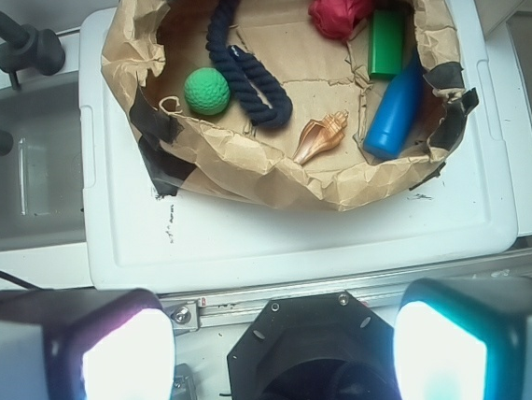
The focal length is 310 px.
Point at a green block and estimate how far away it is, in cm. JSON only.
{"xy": [387, 44], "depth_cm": 28.8}
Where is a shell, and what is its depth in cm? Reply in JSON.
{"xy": [322, 136], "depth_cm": 28.7}
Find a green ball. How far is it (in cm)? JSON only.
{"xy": [206, 92], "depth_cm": 26.9}
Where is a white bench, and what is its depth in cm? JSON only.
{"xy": [271, 237], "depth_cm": 29.0}
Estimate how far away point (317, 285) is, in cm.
28.5
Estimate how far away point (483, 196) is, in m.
0.290
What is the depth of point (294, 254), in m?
0.288
